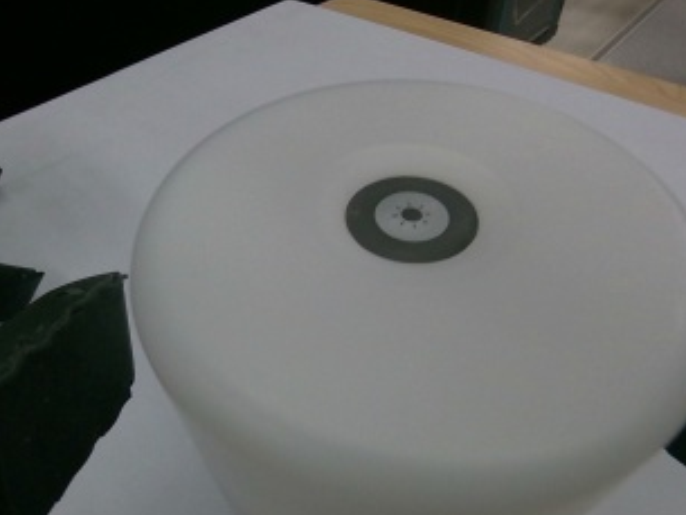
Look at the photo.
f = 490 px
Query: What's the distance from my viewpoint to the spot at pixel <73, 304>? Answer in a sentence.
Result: The spot at pixel <73, 304> is at a depth of 2.9 in.
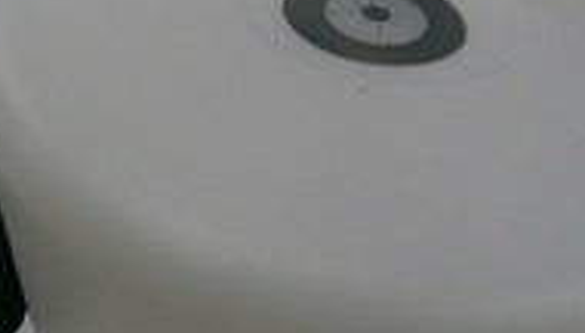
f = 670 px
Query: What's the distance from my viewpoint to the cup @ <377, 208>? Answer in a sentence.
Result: The cup @ <377, 208> is at a depth of 2.0 in.
